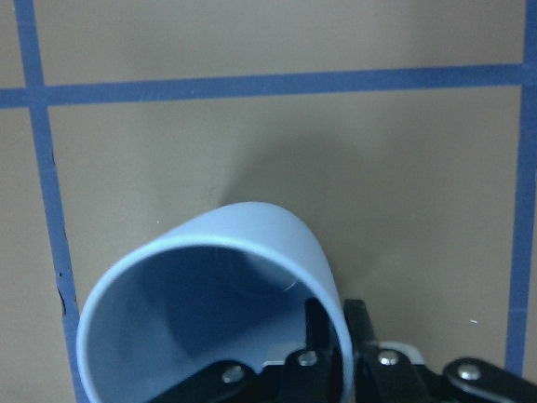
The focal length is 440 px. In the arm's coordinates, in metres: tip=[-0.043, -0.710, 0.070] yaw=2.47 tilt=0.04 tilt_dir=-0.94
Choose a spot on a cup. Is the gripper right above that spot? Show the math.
Cup: pixel (218, 288)
Where the gripper would land: (336, 327)
Gap right in the image: about -0.058 m
Gap up in the image: about -0.005 m, after correcting for the viewing angle (in raw pixels, the point is above the landing spot)
Image right, in the arm's axes = (cos(yaw), sin(yaw)) = (cos(2.47), sin(2.47)) = (-0.783, 0.622)
Image up, in the arm's axes = (-sin(yaw), cos(yaw)) = (-0.622, -0.783)
Move = gap right * image right + gap up * image up = -0.058 * (-0.783, 0.622) + (-0.005) * (-0.622, -0.783) = (0.049, -0.032) m
New position = tip + move = (-0.043, -0.710) + (0.049, -0.032) = (0.006, -0.742) m
Length of the move = sqrt(0.049^2 + (-0.032)^2) = 0.059 m
Lined up (within 0.02 m)? 0.059 >= 0.02, so no
